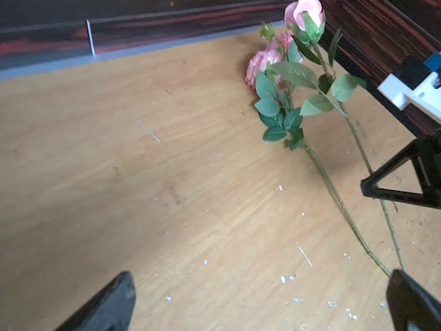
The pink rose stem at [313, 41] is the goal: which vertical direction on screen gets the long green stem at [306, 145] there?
up
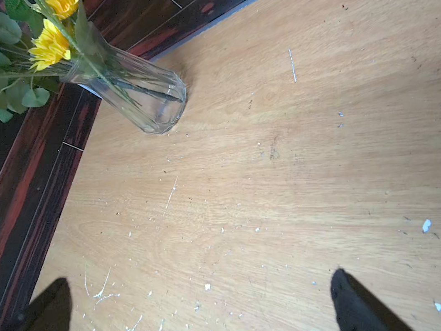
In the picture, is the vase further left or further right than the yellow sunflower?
right
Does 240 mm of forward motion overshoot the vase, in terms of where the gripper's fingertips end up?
no
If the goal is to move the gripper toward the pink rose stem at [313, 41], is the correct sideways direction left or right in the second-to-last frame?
right
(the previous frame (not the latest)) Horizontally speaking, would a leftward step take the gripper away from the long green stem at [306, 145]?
yes
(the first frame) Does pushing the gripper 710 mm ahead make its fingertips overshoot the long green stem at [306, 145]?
yes
